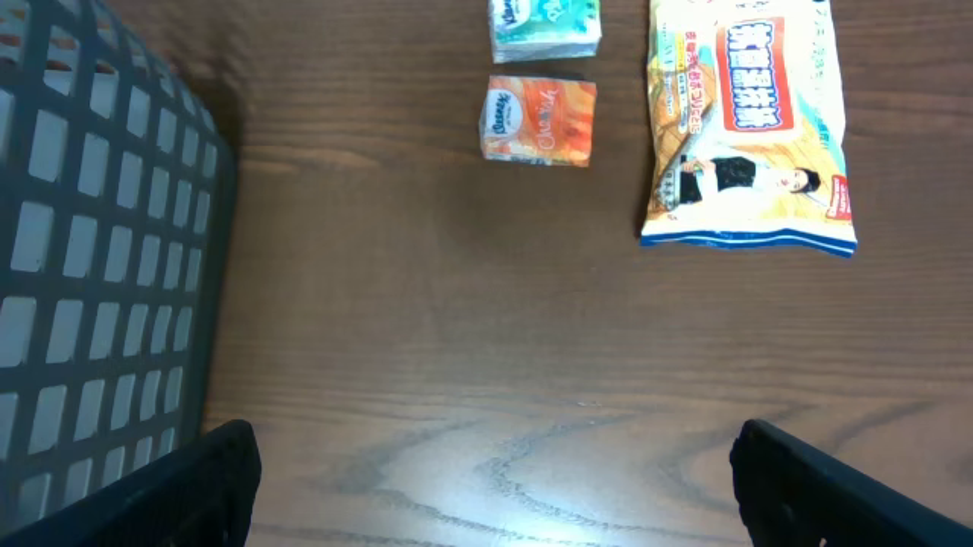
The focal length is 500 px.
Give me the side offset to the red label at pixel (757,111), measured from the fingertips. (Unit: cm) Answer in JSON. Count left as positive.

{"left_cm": -17.0}

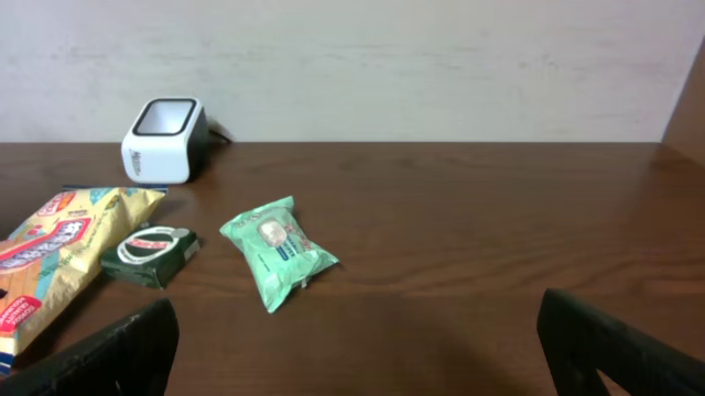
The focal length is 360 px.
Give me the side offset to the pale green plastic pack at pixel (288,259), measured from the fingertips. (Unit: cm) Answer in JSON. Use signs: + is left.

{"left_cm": 5.5}

